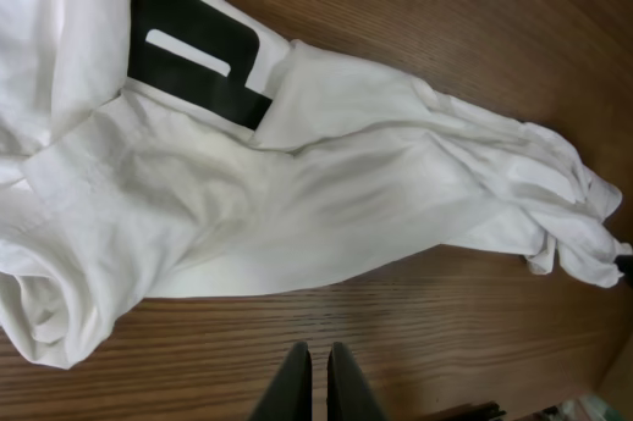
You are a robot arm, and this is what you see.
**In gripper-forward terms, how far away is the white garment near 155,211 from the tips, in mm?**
Roughly 100 millimeters.

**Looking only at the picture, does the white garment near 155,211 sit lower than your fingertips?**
No.

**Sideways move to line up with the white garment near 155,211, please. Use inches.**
Approximately 3.1 inches left.

